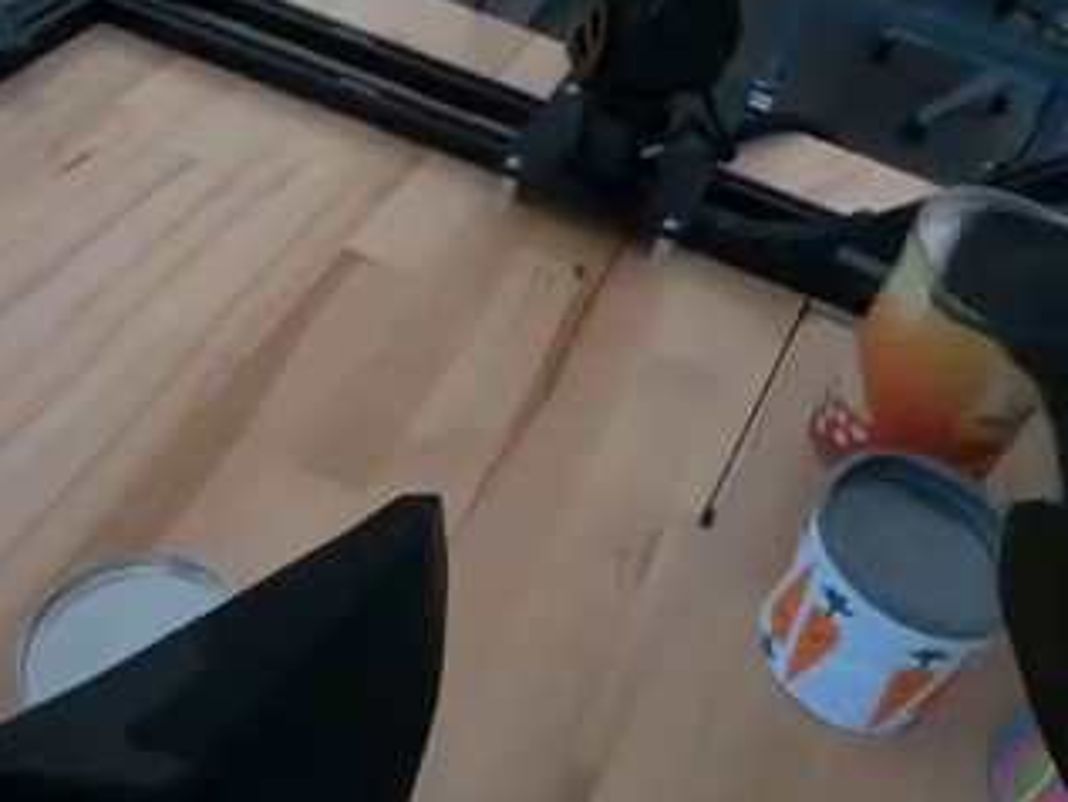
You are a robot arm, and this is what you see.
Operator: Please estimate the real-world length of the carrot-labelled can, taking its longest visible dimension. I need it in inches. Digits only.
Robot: 3.3
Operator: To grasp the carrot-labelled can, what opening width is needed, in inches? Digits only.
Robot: 2.3
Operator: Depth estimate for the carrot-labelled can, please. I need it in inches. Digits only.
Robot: 11.7
